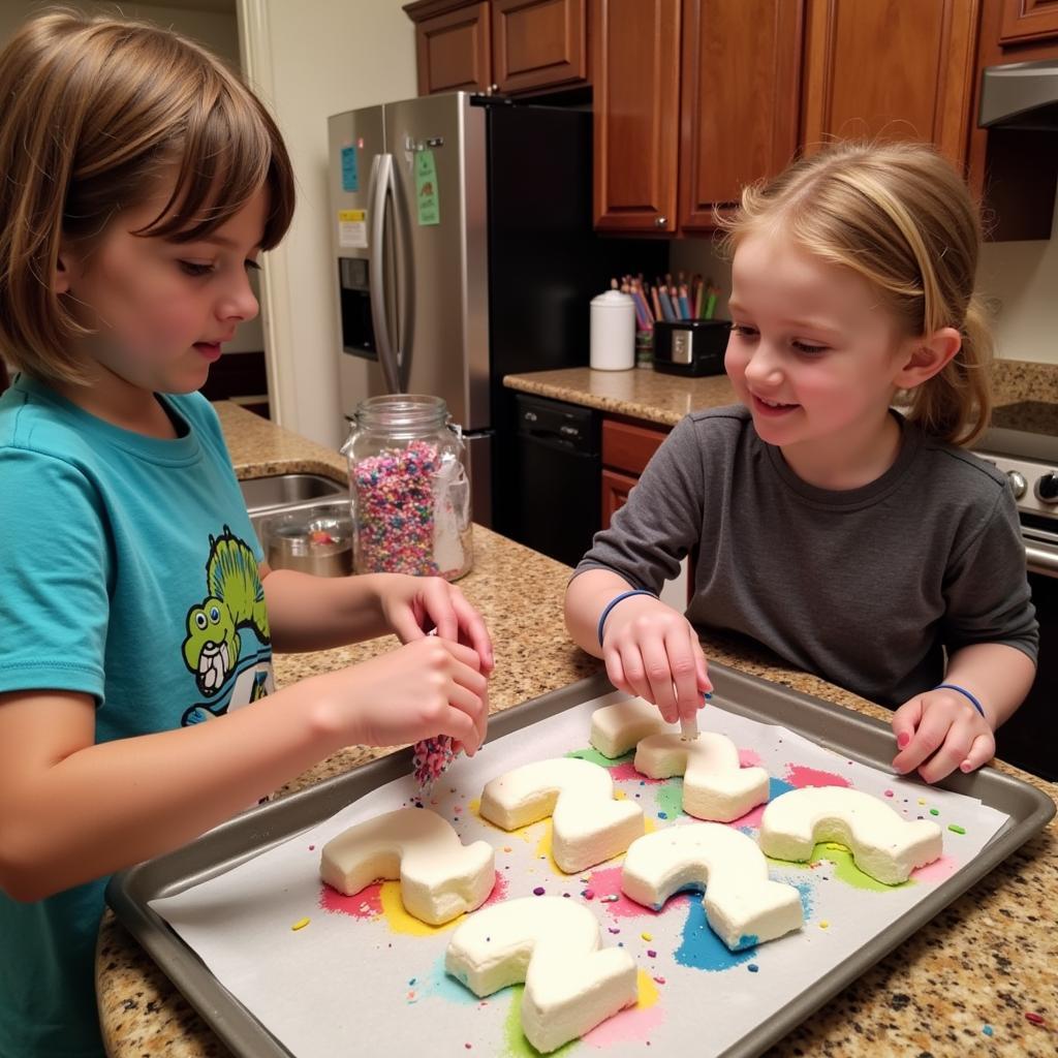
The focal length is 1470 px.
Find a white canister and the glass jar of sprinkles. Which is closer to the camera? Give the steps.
White canister: at (613, 333), depth ≈ 285.4 cm
Glass jar of sprinkles: at (409, 489), depth ≈ 155.0 cm
Depths: 155.0 < 285.4
Closer: glass jar of sprinkles
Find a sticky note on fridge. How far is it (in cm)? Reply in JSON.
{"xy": [427, 188], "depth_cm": 280.3}
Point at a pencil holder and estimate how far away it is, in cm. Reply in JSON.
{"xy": [690, 346], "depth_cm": 271.6}
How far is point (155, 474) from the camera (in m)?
1.260
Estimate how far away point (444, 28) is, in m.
3.195
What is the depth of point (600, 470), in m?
2.647
